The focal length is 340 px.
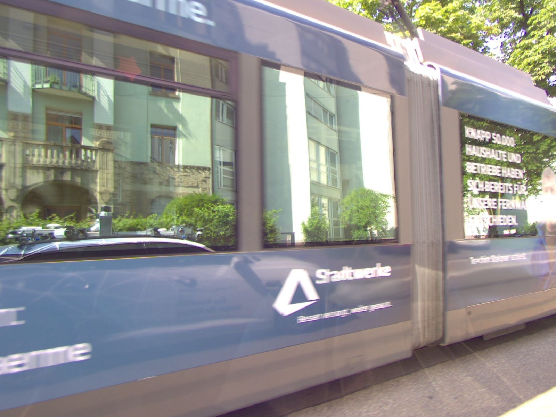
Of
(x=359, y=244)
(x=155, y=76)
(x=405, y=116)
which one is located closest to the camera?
(x=155, y=76)

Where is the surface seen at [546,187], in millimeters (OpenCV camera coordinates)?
(3514, -267, 4636)

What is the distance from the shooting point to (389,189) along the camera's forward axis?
127 inches

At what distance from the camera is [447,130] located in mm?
3484

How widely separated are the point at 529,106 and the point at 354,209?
3098 mm

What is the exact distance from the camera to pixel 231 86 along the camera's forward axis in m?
2.14

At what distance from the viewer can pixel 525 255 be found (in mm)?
4237

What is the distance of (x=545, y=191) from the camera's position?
4.63 metres

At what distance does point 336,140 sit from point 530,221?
10.5 ft

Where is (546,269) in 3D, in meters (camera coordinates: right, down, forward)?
(3.48, 0.76, 4.57)

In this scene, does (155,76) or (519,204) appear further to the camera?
(519,204)

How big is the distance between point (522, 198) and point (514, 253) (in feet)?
2.23

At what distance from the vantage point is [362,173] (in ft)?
10.4

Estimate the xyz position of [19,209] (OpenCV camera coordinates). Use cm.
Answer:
(-127, 0, 164)

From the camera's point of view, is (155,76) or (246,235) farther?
(246,235)

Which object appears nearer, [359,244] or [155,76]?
[155,76]

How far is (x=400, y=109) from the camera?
10.7 ft

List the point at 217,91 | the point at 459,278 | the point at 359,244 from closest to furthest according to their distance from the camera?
the point at 217,91
the point at 359,244
the point at 459,278

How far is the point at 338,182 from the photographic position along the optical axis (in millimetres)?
2953

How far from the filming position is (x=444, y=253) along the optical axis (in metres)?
3.45

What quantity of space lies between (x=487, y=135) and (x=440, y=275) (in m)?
1.65

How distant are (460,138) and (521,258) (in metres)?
1.73

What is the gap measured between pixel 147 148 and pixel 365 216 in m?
2.81
